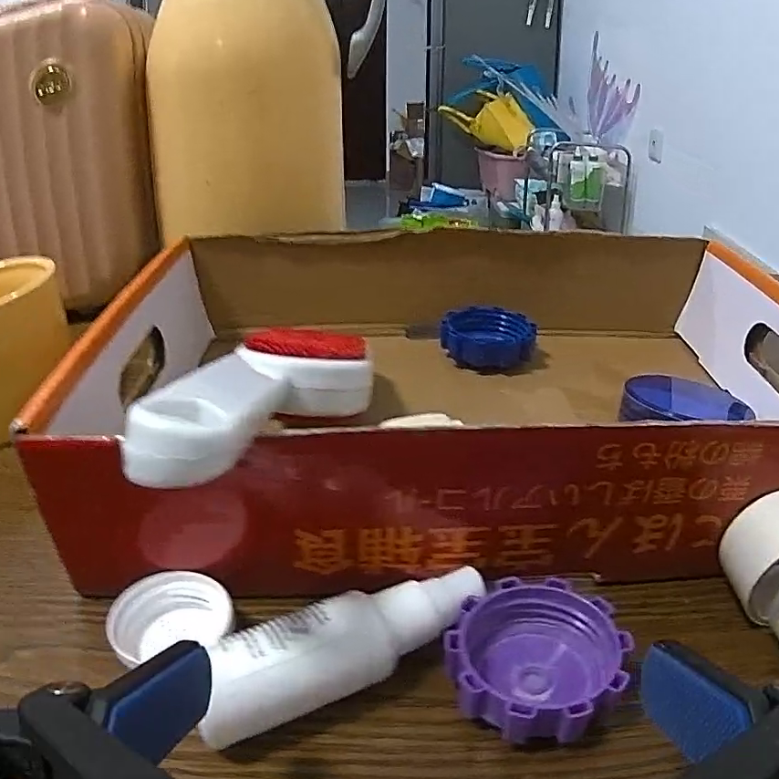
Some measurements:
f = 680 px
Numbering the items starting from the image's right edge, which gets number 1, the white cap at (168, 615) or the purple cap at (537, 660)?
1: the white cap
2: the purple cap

2

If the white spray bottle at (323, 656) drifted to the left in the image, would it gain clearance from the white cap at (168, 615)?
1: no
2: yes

1

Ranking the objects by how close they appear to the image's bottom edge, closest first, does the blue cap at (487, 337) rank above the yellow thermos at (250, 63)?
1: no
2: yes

2

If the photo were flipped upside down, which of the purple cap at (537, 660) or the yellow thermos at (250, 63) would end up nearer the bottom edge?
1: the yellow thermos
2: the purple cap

1

